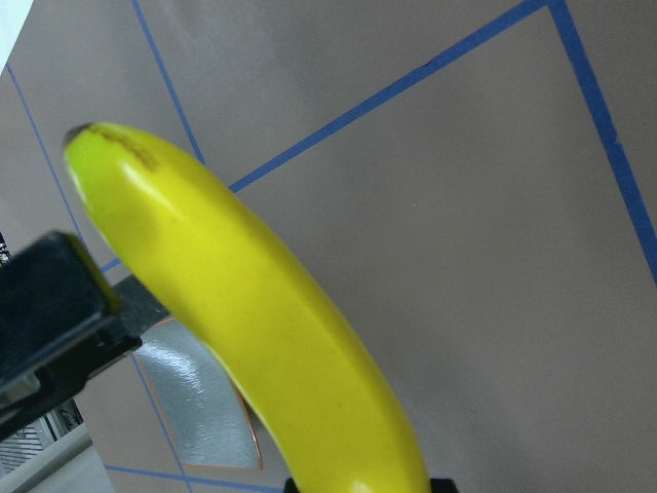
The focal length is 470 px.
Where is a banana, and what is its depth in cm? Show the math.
Location: (203, 254)
Edge pixels: (206, 345), (304, 268)
Apparent size = sqrt((304 - 206)**2 + (345 - 268)**2) = 125 px
True size ~ 3.5 cm
Distance from the camera = focal length * true size / apparent size = 470 * 3.5 / 125 = 13.2 cm
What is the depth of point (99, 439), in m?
1.077
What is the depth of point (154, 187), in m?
0.129
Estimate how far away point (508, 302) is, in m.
0.380
